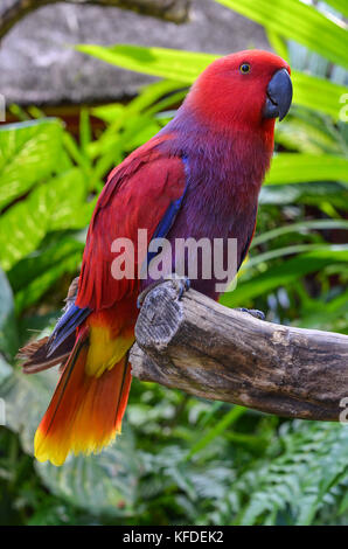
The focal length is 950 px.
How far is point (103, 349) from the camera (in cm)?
68.2
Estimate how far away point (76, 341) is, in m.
0.67
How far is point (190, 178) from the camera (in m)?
0.68
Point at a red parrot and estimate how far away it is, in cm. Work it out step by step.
Position in the image: (169, 208)
Endpoints: (36, 457), (264, 54)
Apparent size = √((264 − 36)² + (457 − 54)²) = 463 px
Actual size ≈ 33.0 cm
Distance from the camera = focal length × actual size ÷ apparent size = 950 × 33.0 ÷ 463 = 67.7 cm
